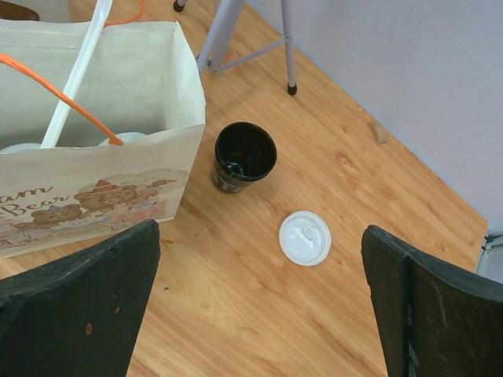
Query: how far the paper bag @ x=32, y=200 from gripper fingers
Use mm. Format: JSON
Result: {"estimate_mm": 253}
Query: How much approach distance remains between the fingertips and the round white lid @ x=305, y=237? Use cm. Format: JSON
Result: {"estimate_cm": 22.0}
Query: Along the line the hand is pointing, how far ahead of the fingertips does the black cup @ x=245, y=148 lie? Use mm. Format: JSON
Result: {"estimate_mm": 303}
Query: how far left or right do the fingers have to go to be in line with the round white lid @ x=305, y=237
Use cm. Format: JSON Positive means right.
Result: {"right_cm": 6.0}
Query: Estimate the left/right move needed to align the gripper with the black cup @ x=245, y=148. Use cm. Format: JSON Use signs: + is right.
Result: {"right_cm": -3.9}
